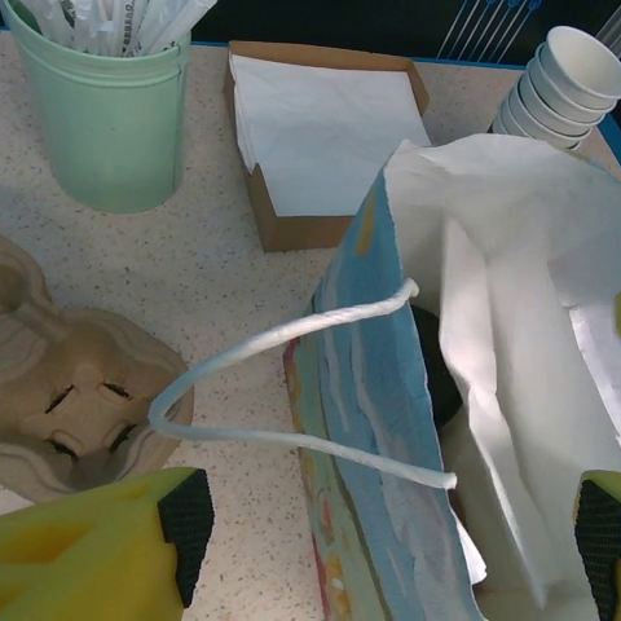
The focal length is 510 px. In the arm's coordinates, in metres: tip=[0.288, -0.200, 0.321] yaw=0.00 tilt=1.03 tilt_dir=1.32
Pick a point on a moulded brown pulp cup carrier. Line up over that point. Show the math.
Moulded brown pulp cup carrier: at (47, 390)
Going straight down, the gripper lands at: (218, 559)
Error right in the image ~ -0.121 m
Error up in the image ~ 0.087 m
Image right, in the arm's axes = (cos(yaw), sin(yaw)) = (cos(0.00), sin(0.00)) = (1.000, 0.000)
Image up, in the arm's axes = (-sin(yaw), cos(yaw)) = (0.000, 1.000)
Move = error right * image right + error up * image up = -0.121 * (1.000, 0.000) + 0.087 * (0.000, 1.000) = (-0.121, 0.087) m
Target = tip + move = (0.288, -0.200) + (-0.121, 0.087) = (0.167, -0.113) m
Distance to move = sqrt((-0.121)**2 + 0.087**2) = 0.149 m
Lined up before the move (within 0.02 m)? 0.149 >= 0.02, so no
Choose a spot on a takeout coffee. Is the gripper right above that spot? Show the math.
Takeout coffee: at (444, 390)
Going straight down, the gripper lands at: (218, 559)
Error right in the image ~ 0.107 m
Error up in the image ~ 0.093 m
Image right, in the arm's axes = (cos(yaw), sin(yaw)) = (cos(0.00), sin(0.00)) = (1.000, 0.000)
Image up, in the arm's axes = (-sin(yaw), cos(yaw)) = (0.000, 1.000)
Move = error right * image right + error up * image up = 0.107 * (1.000, 0.000) + 0.093 * (0.000, 1.000) = (0.107, 0.093) m
Target = tip + move = (0.288, -0.200) + (0.107, 0.093) = (0.395, -0.107) m
Distance to move = sqrt(0.107**2 + 0.093**2) = 0.142 m
Lined up (within 0.02 m)? 0.142 >= 0.02, so no
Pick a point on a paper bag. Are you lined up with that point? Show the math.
Paper bag: at (525, 259)
Going straight down, the gripper lands at: (218, 559)
Error right in the image ~ 0.128 m
Error up in the image ~ 0.154 m
Image right, in the arm's axes = (cos(yaw), sin(yaw)) = (cos(0.00), sin(0.00)) = (1.000, 0.000)
Image up, in the arm's axes = (-sin(yaw), cos(yaw)) = (0.000, 1.000)
Move = error right * image right + error up * image up = 0.128 * (1.000, 0.000) + 0.154 * (0.000, 1.000) = (0.128, 0.154) m
Target = tip + move = (0.288, -0.200) + (0.128, 0.154) = (0.416, -0.046) m
Distance to move = sqrt(0.128**2 + 0.154**2) = 0.200 m
Lined up (within 0.02 m)? 0.200 >= 0.02, so no
